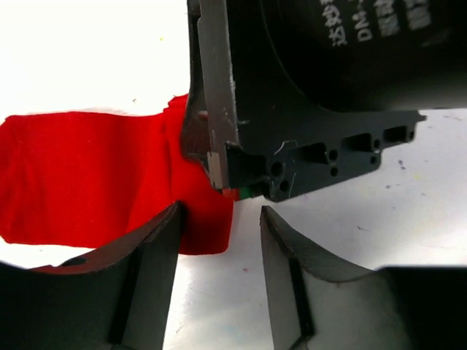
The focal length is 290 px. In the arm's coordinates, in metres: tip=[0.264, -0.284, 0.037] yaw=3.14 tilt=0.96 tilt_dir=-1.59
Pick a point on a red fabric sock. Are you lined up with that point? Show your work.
Red fabric sock: pixel (86, 176)
Spot straight below the gripper: (222, 209)
Gap right in the picture ~ -0.083 m
Gap up in the picture ~ 0.019 m
Picture right, in the arm's axes = (cos(yaw), sin(yaw)) = (cos(3.14), sin(3.14)) = (-1.000, 0.002)
Picture up, in the arm's axes = (-sin(yaw), cos(yaw)) = (-0.002, -1.000)
Move = gap right * picture right + gap up * picture up = -0.083 * (-1.000, 0.002) + 0.019 * (-0.002, -1.000) = (0.083, -0.019) m
Goal = tip + move = (0.264, -0.284) + (0.083, -0.019) = (0.347, -0.303) m
Length of the move = sqrt(0.083**2 + (-0.019)**2) = 0.085 m
Lined up (within 0.02 m)? 0.085 >= 0.02, so no
